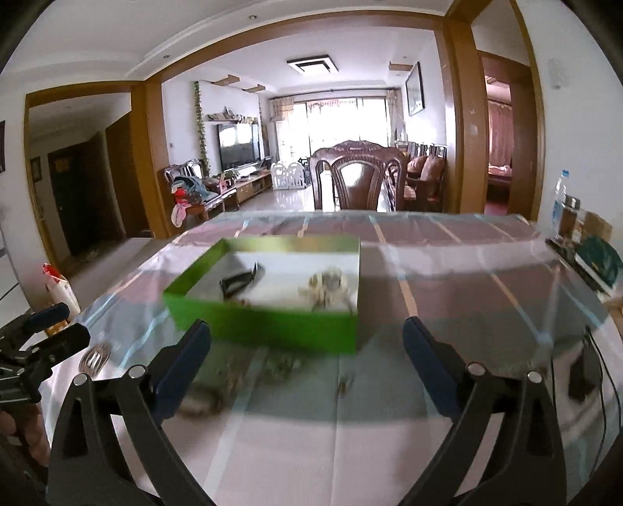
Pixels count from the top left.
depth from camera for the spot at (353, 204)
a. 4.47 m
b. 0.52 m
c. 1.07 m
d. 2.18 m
c

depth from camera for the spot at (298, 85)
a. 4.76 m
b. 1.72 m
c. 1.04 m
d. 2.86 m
a

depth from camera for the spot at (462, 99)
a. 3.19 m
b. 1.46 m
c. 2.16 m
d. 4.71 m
b

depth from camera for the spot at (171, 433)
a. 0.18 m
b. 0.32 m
a

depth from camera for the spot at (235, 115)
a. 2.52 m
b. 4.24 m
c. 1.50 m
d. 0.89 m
b

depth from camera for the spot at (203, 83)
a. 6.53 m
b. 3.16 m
b

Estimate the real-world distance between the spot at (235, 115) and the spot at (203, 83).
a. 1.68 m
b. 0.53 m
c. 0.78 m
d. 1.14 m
d

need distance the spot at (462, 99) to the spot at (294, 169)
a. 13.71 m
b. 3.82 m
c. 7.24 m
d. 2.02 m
b

